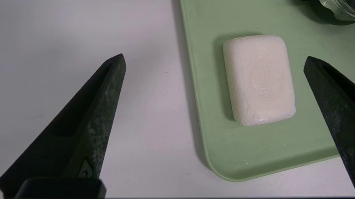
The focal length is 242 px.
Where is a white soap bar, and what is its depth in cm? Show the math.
Location: (259, 78)
Edge pixels: (252, 35), (267, 123)
Span in pixels = sqrt((267 - 252)^2 + (123 - 35)^2) = 89 px
Real span: about 8.5 cm
Distance from the camera = focal length * real span / span in pixels = 242 * 8.5 / 89 = 23.1 cm
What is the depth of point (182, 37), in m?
0.251
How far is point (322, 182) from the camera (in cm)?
26.1
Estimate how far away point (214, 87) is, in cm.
25.0
